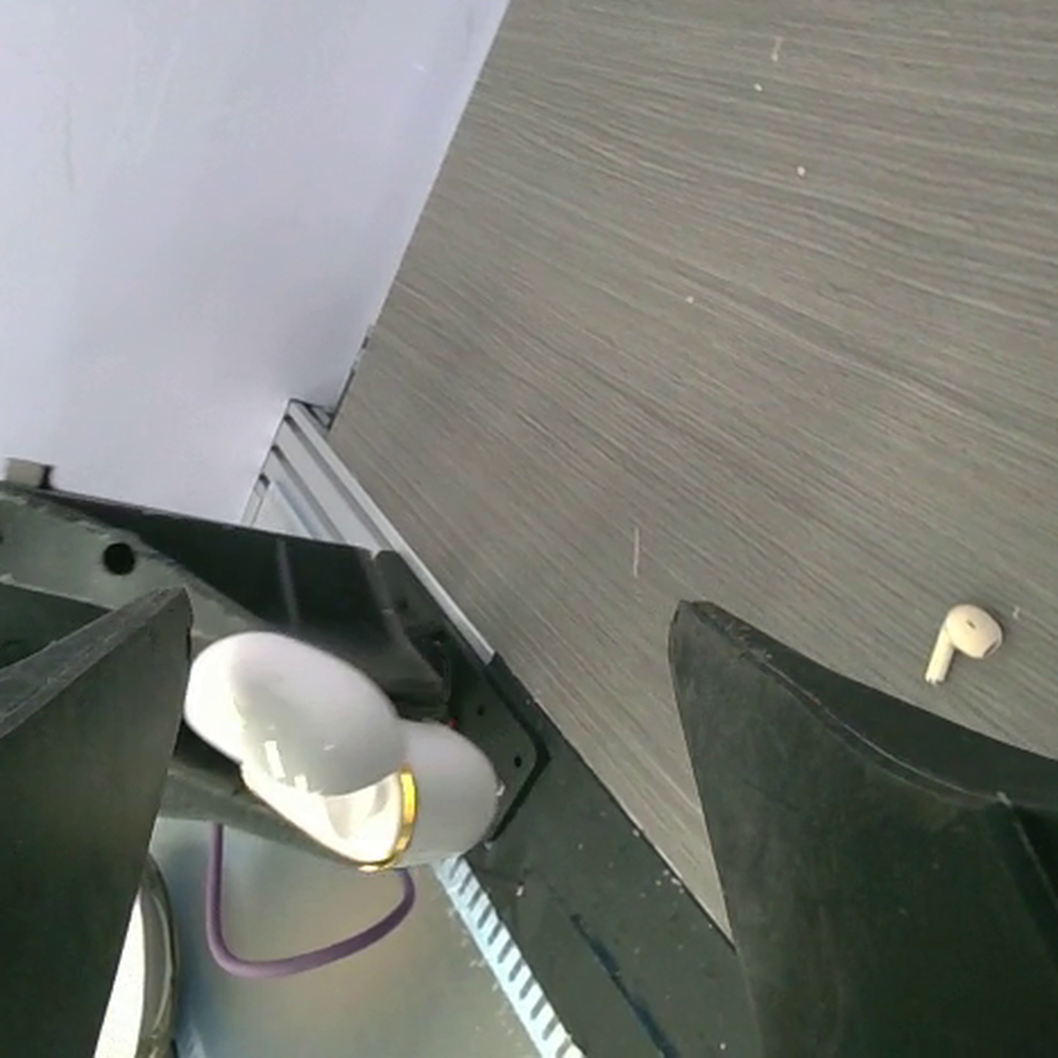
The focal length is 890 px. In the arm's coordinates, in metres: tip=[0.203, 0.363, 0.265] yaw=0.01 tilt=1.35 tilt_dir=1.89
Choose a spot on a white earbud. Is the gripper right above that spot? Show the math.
White earbud: pixel (970, 633)
Spot straight below the gripper: (1023, 713)
Offset right in the picture ≈ -0.007 m
Offset up in the picture ≈ 0.026 m
Picture right, in the arm's axes = (cos(yaw), sin(yaw)) = (cos(0.01), sin(0.01)) = (1.000, 0.010)
Picture up, in the arm's axes = (-sin(yaw), cos(yaw)) = (-0.010, 1.000)
Move = offset right * picture right + offset up * picture up = -0.007 * (1.000, 0.010) + 0.026 * (-0.010, 1.000) = (-0.007, 0.026) m
Target = tip + move = (0.203, 0.363) + (-0.007, 0.026) = (0.196, 0.389) m
Length of the move = sqrt((-0.007)^2 + 0.026^2) = 0.027 m
Lined up (within 0.02 m)? 0.027 >= 0.02, so no
